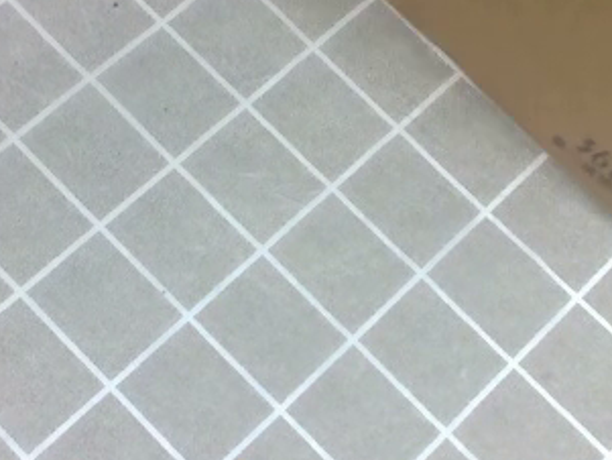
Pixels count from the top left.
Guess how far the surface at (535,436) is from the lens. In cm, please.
It's roughly 45.9 cm from the lens.

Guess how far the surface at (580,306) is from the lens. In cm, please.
It's about 48.3 cm away.

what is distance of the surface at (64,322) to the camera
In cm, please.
44.1 cm from the camera.

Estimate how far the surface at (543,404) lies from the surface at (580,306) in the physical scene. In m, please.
It comes to 0.044 m.

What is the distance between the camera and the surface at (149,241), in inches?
Maybe 18.1 in.

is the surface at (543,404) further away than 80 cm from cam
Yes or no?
No

